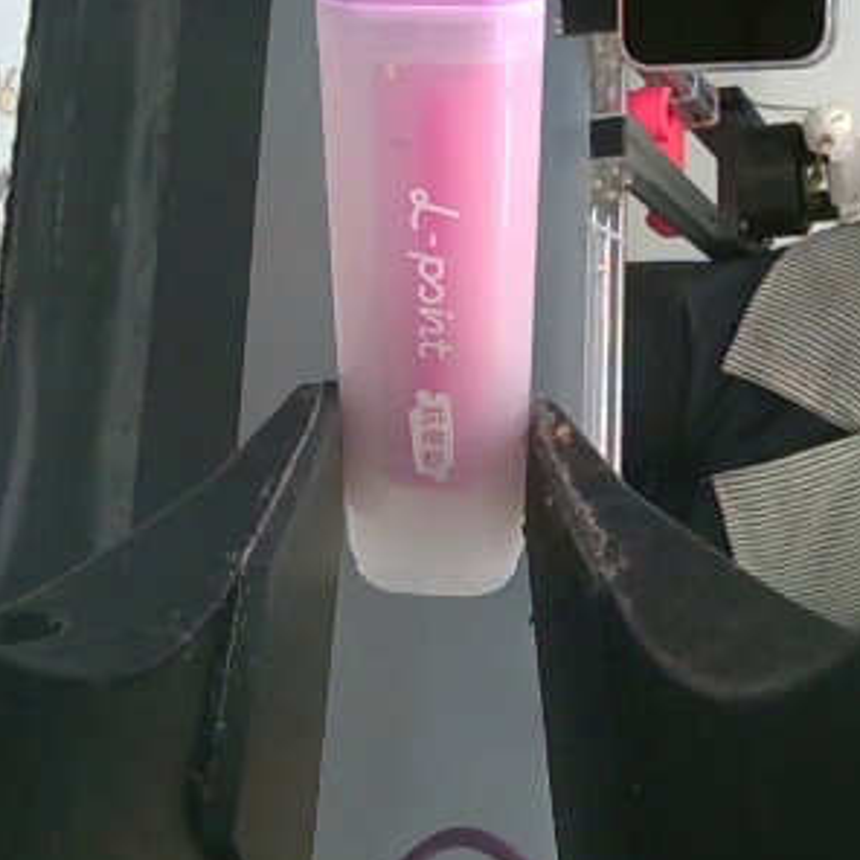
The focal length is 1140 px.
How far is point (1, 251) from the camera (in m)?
0.353
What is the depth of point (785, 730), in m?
0.044
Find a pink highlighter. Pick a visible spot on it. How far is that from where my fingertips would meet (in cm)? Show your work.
Where the fingertips would meet: pixel (425, 422), depth ~ 14.9 cm
Pink highlighter: pixel (434, 158), depth ~ 11.9 cm
Ahead = object depth - fingertip depth = 11.9 - 14.9 = -3.0 cm
Right of the fingertips ~ 0.1 cm
Down from the fingertips ~ -3.1 cm
Total distance = sqrt(ahead**2 + right**2 + down**2) = sqrt((-3.0)**2 + 0.1**2 + (-3.1)**2) = 4.3 cm
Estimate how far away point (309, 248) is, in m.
0.501
